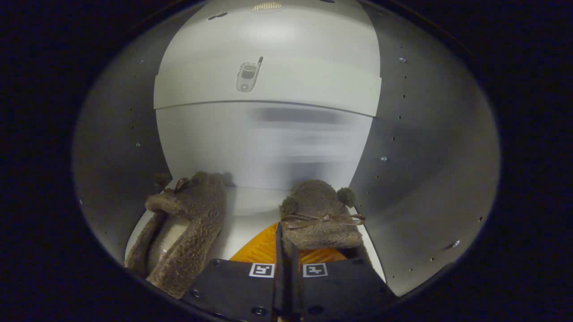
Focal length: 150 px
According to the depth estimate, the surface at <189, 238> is eight centimetres from the camera.
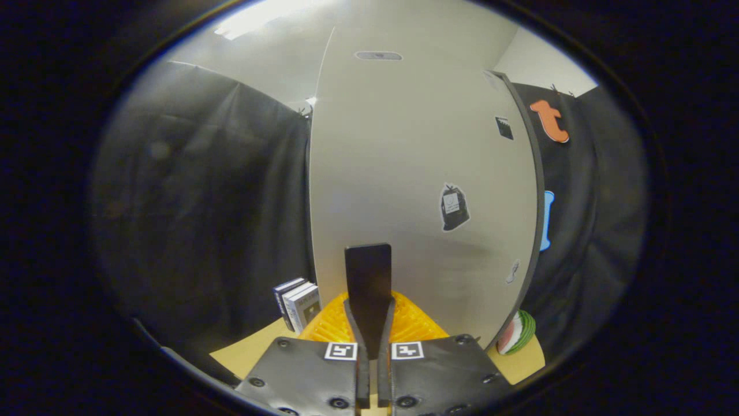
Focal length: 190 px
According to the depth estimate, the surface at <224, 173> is fifty-six centimetres from the camera.
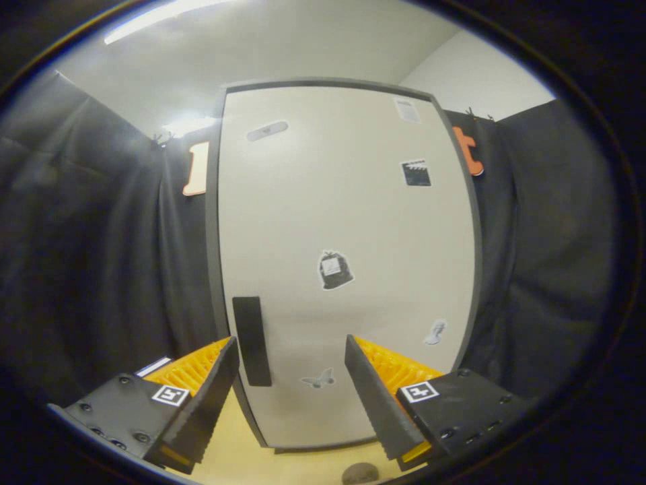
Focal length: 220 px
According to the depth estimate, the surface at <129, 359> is forty-four centimetres from the camera.
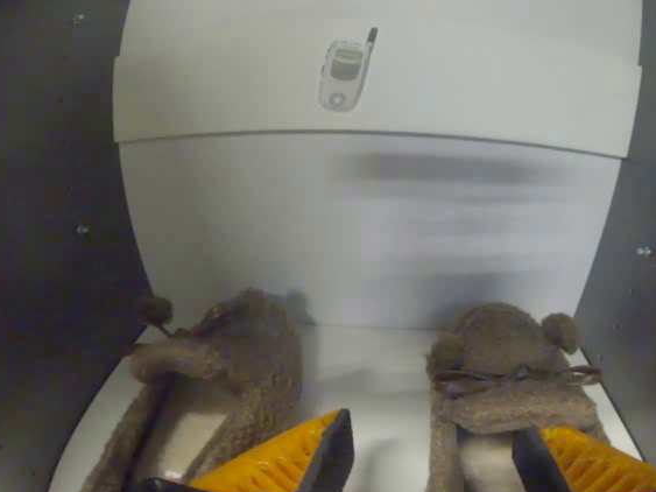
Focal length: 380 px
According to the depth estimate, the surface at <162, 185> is twenty-five centimetres from the camera.
